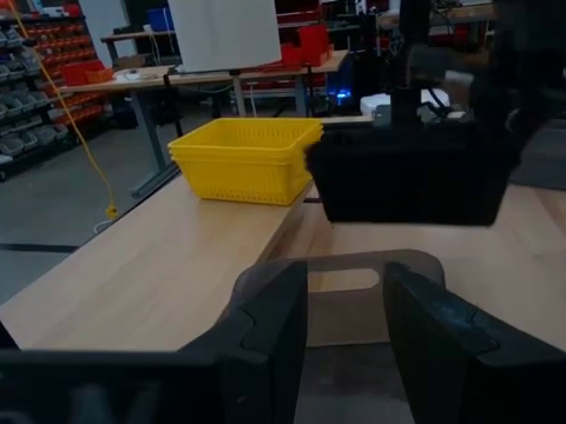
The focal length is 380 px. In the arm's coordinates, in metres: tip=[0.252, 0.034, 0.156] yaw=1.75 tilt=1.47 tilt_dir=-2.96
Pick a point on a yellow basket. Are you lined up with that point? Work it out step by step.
Yellow basket: pixel (237, 157)
Spot straight below the gripper: below the image
Offset right in the image ≈ -0.101 m
Offset up in the image ≈ 0.308 m
Image right, in the arm's axes = (cos(yaw), sin(yaw)) = (cos(1.75), sin(1.75)) = (-0.178, 0.984)
Image up, in the arm's axes = (-sin(yaw), cos(yaw)) = (-0.984, -0.178)
Move = offset right · image right + offset up · image up = -0.101 · (-0.178, 0.984) + 0.308 · (-0.984, -0.178) = (-0.285, -0.154) m
Target = tip + move = (0.252, 0.034) + (-0.285, -0.154) = (-0.033, -0.120) m
Distance to move = √((-0.285)² + (-0.154)²) = 0.324 m
Lined up (within 0.02 m)? 0.324 ≥ 0.02, so no
